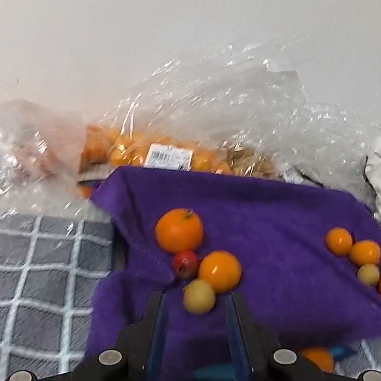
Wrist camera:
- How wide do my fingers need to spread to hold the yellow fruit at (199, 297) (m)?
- My estimate is 0.025 m.
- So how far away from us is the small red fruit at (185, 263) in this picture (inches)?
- Looks like 9.6 in.
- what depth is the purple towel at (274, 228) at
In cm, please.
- About 34.2 cm.
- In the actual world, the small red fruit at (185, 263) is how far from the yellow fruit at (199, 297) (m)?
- Around 0.036 m.
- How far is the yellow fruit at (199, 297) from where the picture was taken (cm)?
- Close to 21.7 cm.
